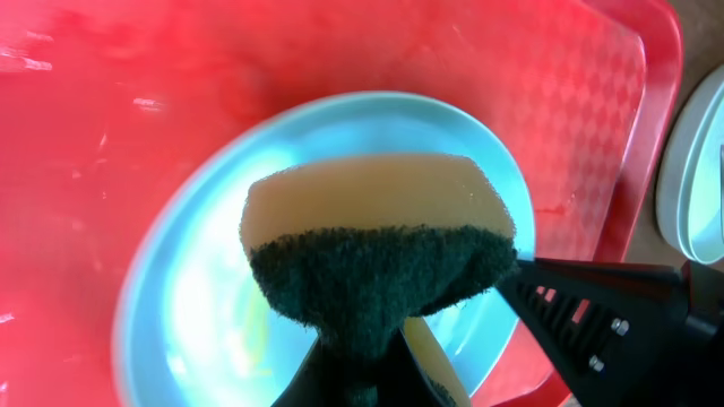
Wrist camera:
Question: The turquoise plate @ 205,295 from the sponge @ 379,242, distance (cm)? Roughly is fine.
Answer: approximately 11 cm

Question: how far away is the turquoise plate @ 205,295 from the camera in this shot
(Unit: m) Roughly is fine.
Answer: approximately 0.14 m

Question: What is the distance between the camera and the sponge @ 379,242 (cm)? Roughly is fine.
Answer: approximately 6 cm

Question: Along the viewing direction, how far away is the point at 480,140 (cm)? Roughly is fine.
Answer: approximately 17 cm

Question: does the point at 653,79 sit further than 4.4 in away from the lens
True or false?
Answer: true

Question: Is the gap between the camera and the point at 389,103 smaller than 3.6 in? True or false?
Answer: false

